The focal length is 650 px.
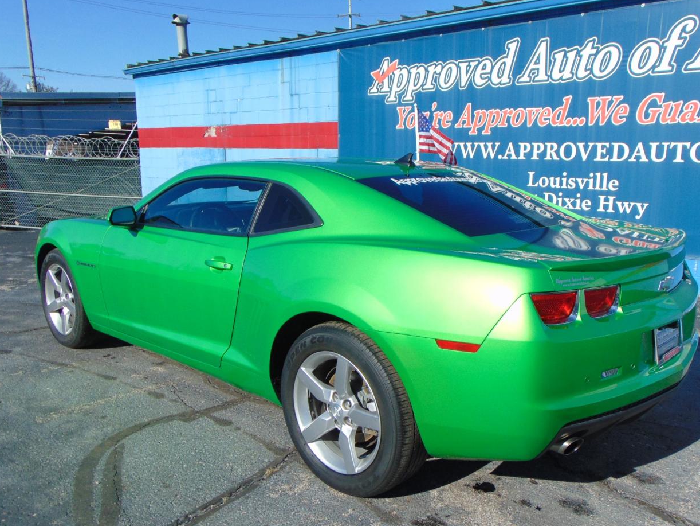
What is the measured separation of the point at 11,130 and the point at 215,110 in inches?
628

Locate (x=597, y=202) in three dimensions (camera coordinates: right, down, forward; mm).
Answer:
(2842, -692, 7376)

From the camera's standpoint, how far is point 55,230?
195 inches

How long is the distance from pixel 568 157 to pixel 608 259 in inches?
209

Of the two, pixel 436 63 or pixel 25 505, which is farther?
pixel 436 63

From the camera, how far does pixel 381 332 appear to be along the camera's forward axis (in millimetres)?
2658

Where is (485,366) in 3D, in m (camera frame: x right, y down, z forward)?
(0.52, 0.40, 2.45)

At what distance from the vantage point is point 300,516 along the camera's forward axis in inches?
109

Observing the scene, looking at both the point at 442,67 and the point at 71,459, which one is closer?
the point at 71,459

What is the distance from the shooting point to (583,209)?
7.49 m

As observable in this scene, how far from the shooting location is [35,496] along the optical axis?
2.93 meters

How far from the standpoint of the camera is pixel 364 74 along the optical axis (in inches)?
371

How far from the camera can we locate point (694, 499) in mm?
2865

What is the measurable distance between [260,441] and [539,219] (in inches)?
75.6

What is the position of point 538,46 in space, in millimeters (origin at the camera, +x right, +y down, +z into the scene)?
(2200, -2521, 7532)

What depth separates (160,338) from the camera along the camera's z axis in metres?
3.96

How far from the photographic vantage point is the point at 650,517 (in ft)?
8.96

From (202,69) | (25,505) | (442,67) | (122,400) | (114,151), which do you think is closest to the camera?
(25,505)

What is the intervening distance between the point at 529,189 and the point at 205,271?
537cm

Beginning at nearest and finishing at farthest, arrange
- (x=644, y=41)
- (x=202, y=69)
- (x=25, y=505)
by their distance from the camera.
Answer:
(x=25, y=505) < (x=644, y=41) < (x=202, y=69)

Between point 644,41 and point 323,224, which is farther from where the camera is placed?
point 644,41

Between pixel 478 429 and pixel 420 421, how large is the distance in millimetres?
242

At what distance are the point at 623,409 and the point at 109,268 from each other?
326 cm
